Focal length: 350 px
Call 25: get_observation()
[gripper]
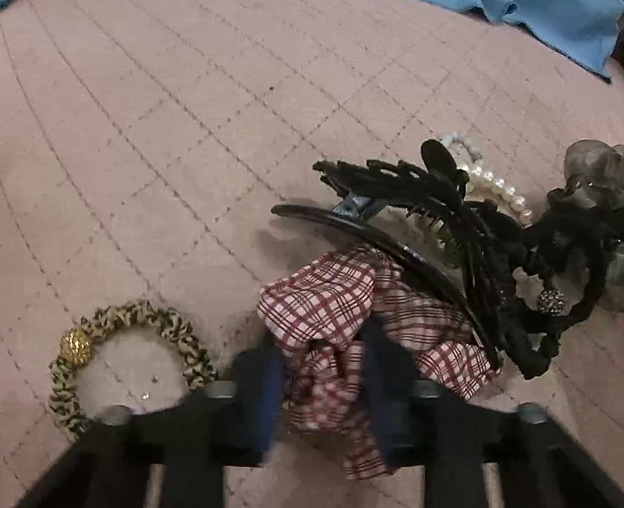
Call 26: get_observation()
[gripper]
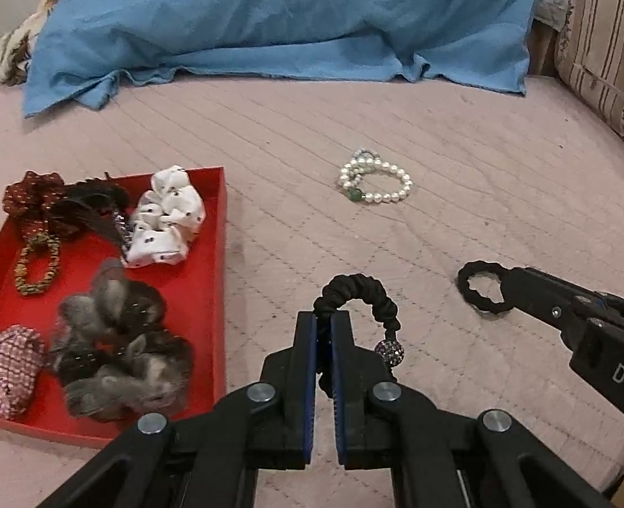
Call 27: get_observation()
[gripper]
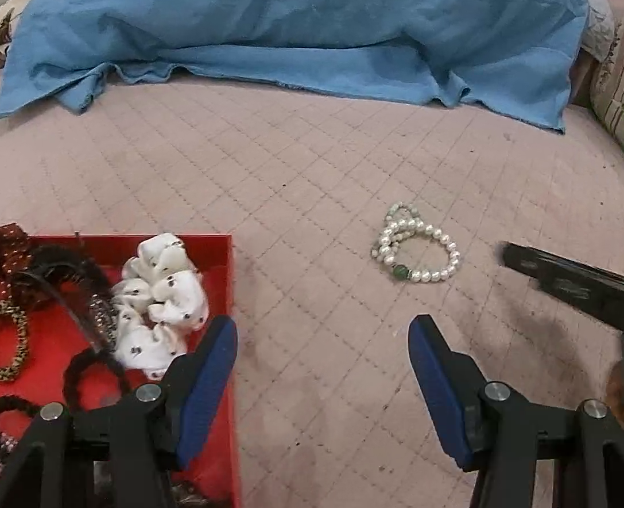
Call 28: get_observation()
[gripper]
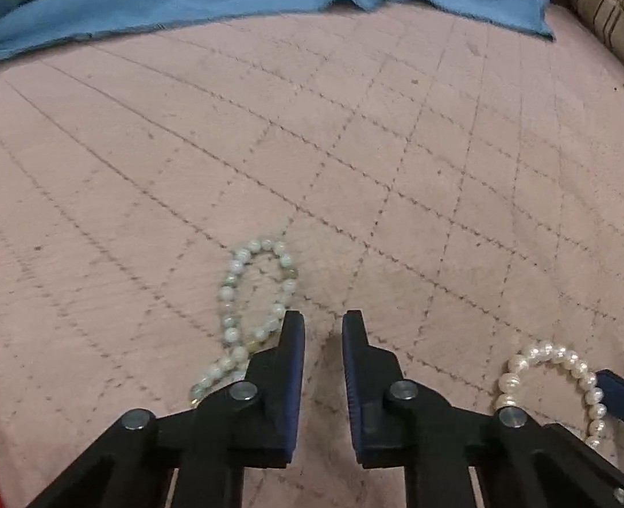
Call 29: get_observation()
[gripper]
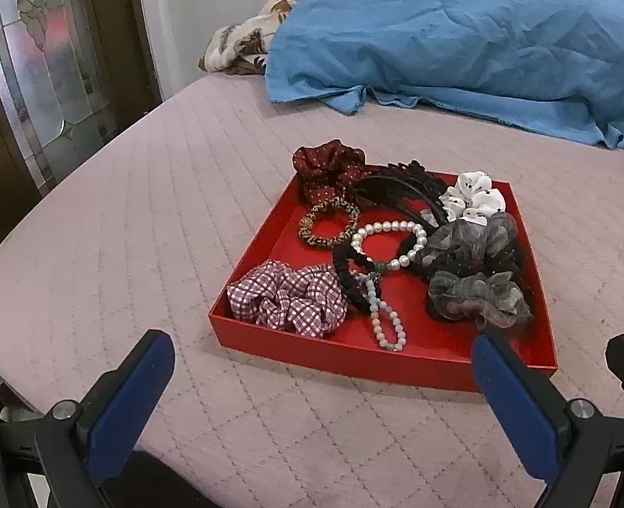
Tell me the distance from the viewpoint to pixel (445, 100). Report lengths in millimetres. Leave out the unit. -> 583
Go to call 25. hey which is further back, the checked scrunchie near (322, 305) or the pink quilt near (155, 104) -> pink quilt
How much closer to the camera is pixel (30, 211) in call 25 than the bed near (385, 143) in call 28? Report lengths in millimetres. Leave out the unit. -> 54
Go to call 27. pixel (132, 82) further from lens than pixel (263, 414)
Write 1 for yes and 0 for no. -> 1
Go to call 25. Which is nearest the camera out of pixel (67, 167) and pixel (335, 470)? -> pixel (335, 470)
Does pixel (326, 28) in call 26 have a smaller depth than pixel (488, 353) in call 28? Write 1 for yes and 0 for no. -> 0
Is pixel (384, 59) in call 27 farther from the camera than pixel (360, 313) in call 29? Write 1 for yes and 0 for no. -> 1
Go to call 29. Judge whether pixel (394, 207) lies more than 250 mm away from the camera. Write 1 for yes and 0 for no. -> 1
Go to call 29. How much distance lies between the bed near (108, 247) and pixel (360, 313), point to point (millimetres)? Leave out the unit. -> 293
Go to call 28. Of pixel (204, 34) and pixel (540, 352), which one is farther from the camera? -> pixel (204, 34)
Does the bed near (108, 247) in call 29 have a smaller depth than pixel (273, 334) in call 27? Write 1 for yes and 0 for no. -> 0
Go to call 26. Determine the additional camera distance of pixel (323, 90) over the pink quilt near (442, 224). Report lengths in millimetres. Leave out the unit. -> 160
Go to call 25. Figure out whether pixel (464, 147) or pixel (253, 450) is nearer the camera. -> pixel (253, 450)
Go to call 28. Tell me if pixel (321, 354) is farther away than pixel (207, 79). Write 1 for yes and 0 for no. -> 0
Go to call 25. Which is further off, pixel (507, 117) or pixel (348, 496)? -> pixel (507, 117)
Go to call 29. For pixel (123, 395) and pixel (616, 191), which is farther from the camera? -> pixel (616, 191)
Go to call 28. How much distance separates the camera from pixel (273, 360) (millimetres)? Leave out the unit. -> 96
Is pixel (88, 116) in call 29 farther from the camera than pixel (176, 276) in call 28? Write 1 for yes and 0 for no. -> 1
